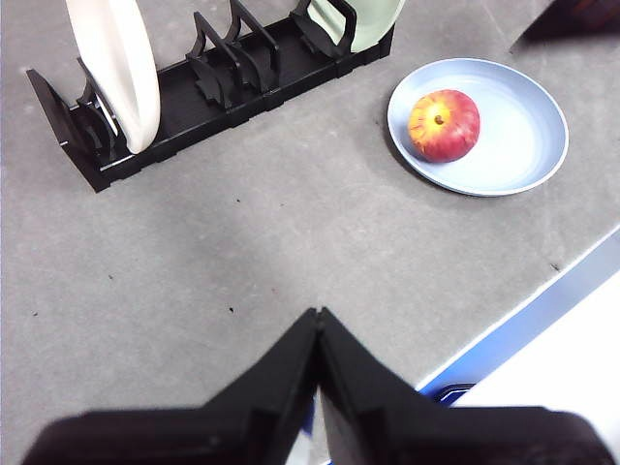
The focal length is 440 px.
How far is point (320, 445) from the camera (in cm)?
36.8
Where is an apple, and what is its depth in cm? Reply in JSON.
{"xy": [444, 120], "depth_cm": 45.4}
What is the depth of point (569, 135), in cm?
51.3
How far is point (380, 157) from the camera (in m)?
0.500
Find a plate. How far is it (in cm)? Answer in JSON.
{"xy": [519, 150], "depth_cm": 49.8}
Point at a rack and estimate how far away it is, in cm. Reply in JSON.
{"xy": [227, 82], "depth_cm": 52.8}
